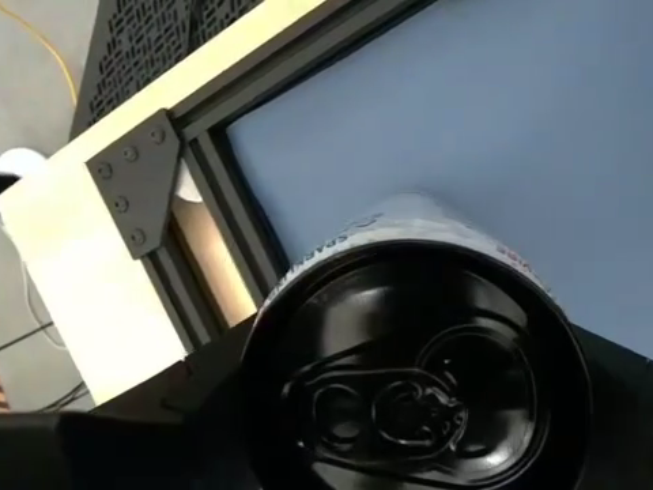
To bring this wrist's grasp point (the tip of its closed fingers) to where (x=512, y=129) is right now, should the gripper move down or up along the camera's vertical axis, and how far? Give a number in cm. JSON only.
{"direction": "up", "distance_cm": 6.9}

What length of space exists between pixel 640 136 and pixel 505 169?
5.4 centimetres

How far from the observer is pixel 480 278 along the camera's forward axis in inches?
2.84

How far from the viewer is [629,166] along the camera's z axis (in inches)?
6.73

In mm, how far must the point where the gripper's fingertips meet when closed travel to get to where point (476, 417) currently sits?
39

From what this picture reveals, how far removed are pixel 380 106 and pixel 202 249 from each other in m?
0.106

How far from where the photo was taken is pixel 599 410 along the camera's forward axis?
2.73 inches

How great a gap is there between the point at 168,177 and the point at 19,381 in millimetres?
1444

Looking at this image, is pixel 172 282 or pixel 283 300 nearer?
pixel 283 300

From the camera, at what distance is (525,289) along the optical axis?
0.071m

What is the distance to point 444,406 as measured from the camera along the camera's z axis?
0.072 metres

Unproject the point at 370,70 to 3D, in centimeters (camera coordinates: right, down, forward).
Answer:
(2.0, -7.7, 19.4)

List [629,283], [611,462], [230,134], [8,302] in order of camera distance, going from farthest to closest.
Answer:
[8,302], [230,134], [629,283], [611,462]

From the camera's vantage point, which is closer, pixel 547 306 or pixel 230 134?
pixel 547 306

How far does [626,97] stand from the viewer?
6.59 inches

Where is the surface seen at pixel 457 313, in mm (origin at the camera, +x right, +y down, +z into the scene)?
(22, 11, 72)

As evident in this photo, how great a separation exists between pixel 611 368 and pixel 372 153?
14.9 centimetres

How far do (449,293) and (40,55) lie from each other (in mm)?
1341

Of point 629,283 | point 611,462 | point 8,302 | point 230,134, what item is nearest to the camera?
point 611,462

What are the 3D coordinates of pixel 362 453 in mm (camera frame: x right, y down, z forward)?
(6, 36, 75)

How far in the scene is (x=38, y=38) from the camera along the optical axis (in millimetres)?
1105

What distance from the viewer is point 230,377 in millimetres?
71

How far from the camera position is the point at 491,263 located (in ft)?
0.234

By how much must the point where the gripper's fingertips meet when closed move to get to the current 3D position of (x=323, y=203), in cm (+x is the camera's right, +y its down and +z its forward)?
(-2.0, -4.0, 10.3)

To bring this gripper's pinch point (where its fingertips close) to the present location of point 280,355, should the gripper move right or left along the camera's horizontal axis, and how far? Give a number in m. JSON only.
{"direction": "left", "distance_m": 0.026}

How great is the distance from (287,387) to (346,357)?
0.036ft

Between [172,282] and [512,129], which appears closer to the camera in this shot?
[512,129]
